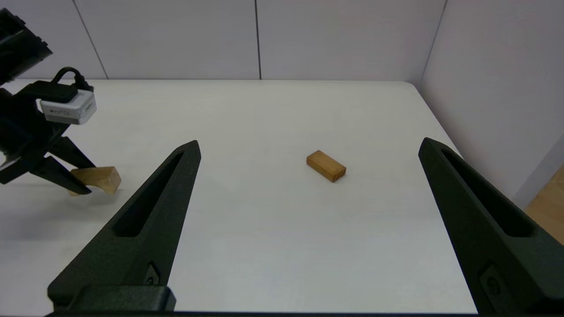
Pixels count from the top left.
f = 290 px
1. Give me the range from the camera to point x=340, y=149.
0.489 meters
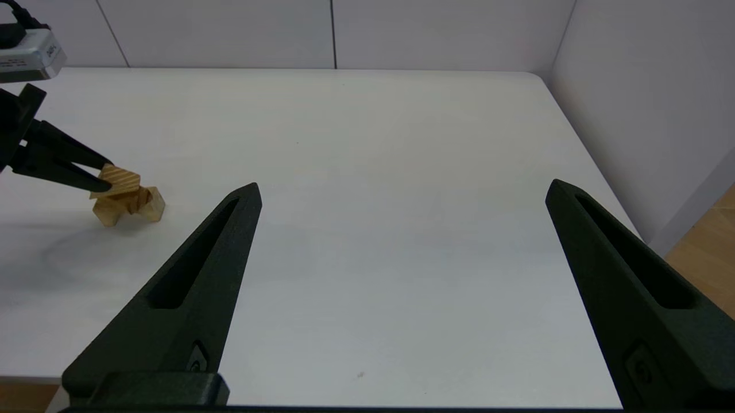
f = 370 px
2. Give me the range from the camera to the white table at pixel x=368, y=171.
0.473 meters
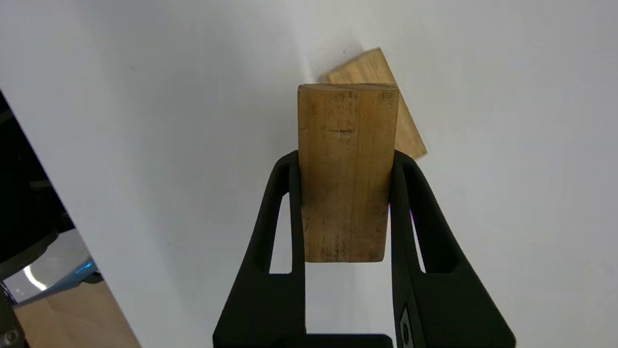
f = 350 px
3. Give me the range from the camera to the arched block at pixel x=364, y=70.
0.176 meters
